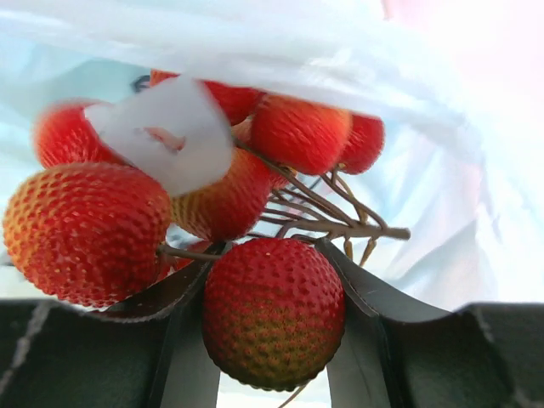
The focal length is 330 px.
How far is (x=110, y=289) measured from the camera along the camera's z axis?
0.08 m

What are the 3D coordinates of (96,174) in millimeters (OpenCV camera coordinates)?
(-48, -8, 88)

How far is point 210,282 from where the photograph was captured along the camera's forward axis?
0.285 feet

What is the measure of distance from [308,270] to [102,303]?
55 mm

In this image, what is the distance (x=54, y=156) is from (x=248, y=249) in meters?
0.06

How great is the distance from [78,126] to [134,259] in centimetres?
4.4

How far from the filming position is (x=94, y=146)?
98mm

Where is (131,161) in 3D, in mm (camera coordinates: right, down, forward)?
(-45, -14, 102)

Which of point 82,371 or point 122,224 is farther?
point 122,224

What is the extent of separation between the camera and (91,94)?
8.77 inches

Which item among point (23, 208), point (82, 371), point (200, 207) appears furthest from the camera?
point (200, 207)

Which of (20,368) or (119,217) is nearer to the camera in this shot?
(20,368)

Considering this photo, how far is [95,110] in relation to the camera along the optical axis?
0.321ft

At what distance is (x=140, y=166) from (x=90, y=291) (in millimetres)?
40

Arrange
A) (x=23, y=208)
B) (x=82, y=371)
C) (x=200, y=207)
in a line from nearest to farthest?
1. (x=82, y=371)
2. (x=23, y=208)
3. (x=200, y=207)

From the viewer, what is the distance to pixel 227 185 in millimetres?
115

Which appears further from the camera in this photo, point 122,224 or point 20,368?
point 122,224

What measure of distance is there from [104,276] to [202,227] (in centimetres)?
4.2

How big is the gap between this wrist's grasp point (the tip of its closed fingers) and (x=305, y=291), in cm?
6.6

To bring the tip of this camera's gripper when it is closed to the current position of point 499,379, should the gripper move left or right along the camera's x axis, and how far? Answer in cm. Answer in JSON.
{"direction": "right", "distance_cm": 2.1}

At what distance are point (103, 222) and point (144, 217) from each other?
0.01 metres

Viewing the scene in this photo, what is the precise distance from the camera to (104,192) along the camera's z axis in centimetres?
8.5

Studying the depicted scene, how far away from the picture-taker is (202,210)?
114mm

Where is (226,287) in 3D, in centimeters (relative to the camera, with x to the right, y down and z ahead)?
(-1.3, 2.1, 8.6)

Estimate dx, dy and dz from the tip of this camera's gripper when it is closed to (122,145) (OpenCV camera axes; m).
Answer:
(-0.045, -0.035, -0.050)

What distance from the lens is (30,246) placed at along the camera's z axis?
0.08m
